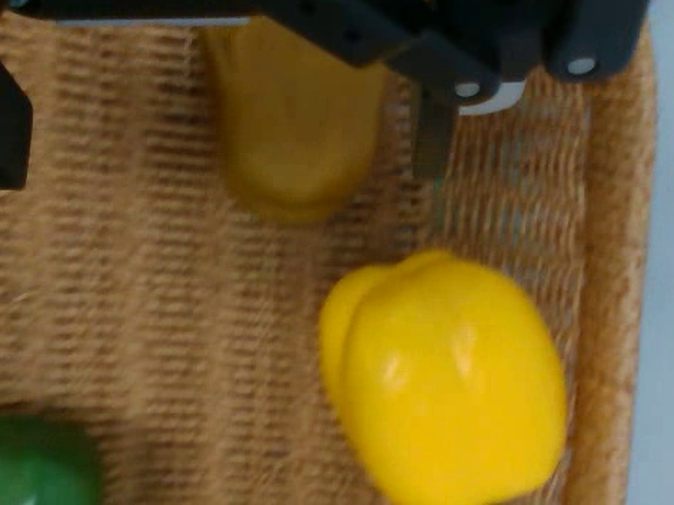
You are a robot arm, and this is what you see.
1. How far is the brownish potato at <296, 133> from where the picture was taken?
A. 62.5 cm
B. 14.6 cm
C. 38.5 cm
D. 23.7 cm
D
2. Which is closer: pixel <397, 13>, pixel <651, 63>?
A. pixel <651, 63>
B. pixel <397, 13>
B
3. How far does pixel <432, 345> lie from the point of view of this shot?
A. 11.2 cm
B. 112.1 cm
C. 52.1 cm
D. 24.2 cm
D
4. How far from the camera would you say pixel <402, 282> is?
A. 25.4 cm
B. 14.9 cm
A
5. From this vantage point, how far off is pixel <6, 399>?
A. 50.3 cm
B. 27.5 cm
B
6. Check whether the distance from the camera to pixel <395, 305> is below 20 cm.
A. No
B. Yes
A
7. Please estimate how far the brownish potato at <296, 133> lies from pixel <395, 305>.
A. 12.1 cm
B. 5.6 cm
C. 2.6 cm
B
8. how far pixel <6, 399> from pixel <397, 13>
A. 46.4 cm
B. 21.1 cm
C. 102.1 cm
B
